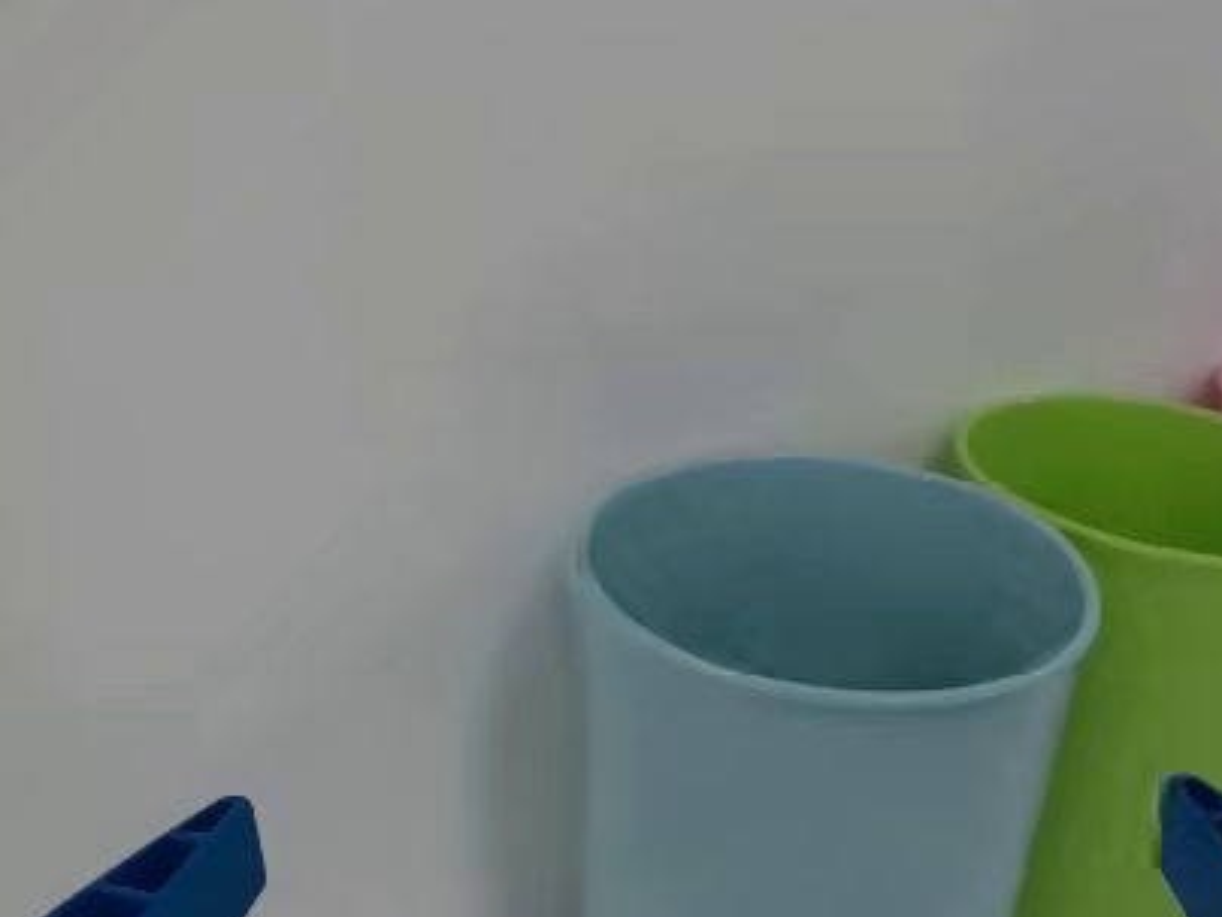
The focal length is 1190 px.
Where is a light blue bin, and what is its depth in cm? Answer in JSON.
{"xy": [818, 767], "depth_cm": 31.6}
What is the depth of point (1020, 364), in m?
0.516
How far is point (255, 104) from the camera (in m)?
0.320
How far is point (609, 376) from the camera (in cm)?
40.7
